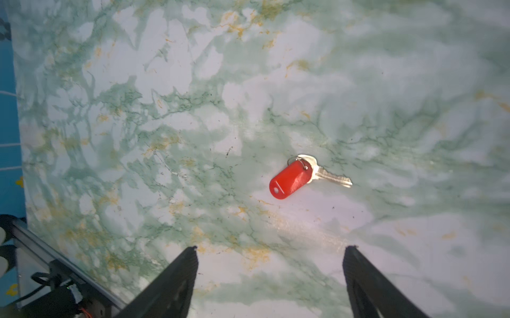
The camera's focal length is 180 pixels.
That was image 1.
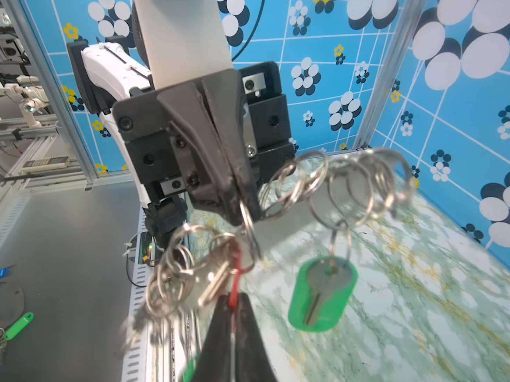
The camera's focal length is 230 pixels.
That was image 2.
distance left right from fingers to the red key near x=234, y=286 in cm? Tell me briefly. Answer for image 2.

Around 0.3 centimeters to the right.

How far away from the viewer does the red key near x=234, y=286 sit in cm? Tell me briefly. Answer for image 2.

Somewhere near 9.3 centimeters.

